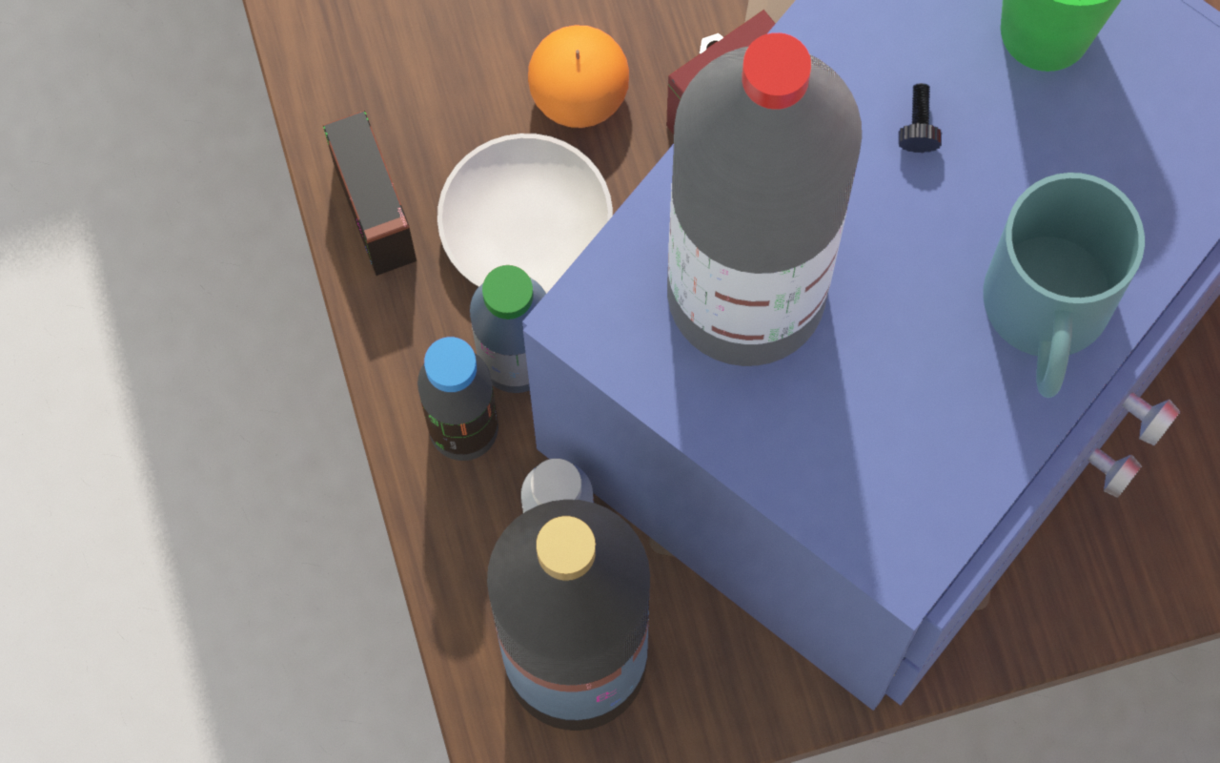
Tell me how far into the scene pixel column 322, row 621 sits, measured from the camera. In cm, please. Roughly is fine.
248 cm

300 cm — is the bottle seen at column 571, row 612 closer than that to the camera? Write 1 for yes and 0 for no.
1

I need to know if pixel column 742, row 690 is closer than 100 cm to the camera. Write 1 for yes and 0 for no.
0

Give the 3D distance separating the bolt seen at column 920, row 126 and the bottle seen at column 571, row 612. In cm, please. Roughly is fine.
33 cm

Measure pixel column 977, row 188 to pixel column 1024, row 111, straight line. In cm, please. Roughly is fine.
5 cm

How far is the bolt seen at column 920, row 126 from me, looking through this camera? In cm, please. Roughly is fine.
150 cm

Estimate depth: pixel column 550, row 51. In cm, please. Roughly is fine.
174 cm

